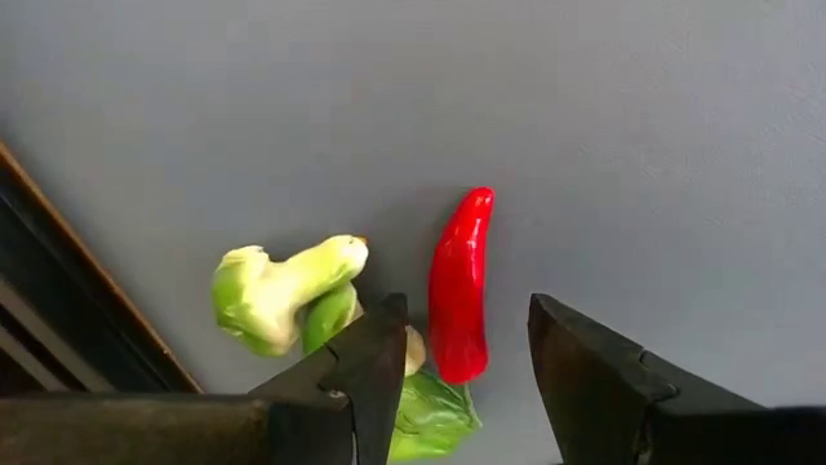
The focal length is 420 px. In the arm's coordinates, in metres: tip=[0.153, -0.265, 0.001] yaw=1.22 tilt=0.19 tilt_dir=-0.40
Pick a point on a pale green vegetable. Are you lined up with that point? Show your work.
Pale green vegetable: at (278, 291)
Where the gripper would land: (454, 300)
Offset right in the picture ~ -0.046 m
Offset up in the picture ~ 0.007 m
Picture right, in the arm's axes = (cos(yaw), sin(yaw)) = (cos(1.22), sin(1.22)) = (0.344, 0.939)
Picture up, in the arm's axes = (-sin(yaw), cos(yaw)) = (-0.939, 0.344)
Move = offset right * picture right + offset up * picture up = -0.046 * (0.344, 0.939) + 0.007 * (-0.939, 0.344) = (-0.022, -0.041) m
Target = tip + move = (0.153, -0.265) + (-0.022, -0.041) = (0.131, -0.306) m
Distance to move = sqrt((-0.022)**2 + (-0.041)**2) = 0.047 m
Lined up (within 0.02 m)? 0.047 >= 0.02, so no
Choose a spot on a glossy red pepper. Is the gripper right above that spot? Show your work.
Glossy red pepper: at (467, 246)
Where the gripper would land: (454, 300)
Offset right in the picture ~ 0.003 m
Offset up in the picture ~ 0.016 m
Picture right, in the arm's axes = (cos(yaw), sin(yaw)) = (cos(1.22), sin(1.22)) = (0.344, 0.939)
Picture up, in the arm's axes = (-sin(yaw), cos(yaw)) = (-0.939, 0.344)
Move = offset right * picture right + offset up * picture up = 0.003 * (0.344, 0.939) + 0.016 * (-0.939, 0.344) = (-0.014, 0.008) m
Target = tip + move = (0.153, -0.265) + (-0.014, 0.008) = (0.139, -0.257) m
Distance to move = sqrt((-0.014)**2 + 0.008**2) = 0.016 m
Lined up (within 0.02 m)? 0.016 < 0.02, so yes
